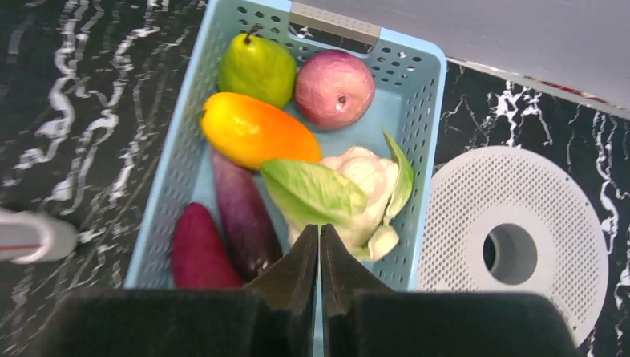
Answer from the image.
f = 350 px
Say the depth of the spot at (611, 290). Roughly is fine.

It's 38cm away.

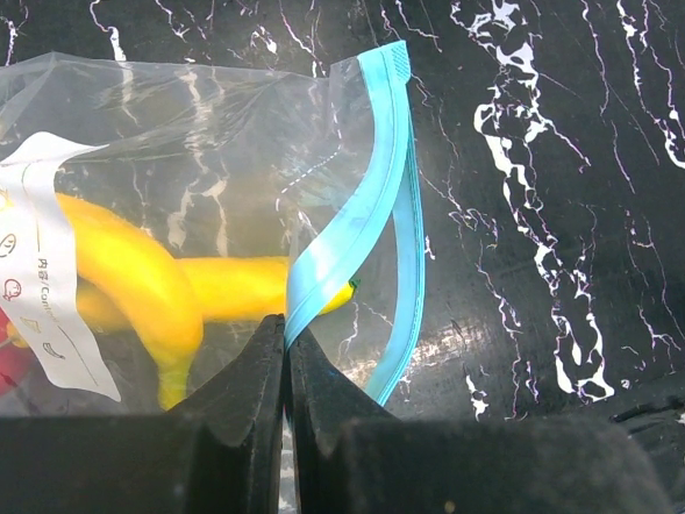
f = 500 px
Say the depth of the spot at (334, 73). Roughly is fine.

It's 32cm away.

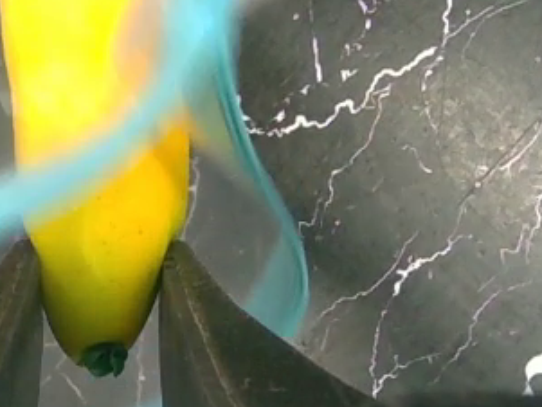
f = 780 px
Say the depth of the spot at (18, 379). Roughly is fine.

It's 10cm away.

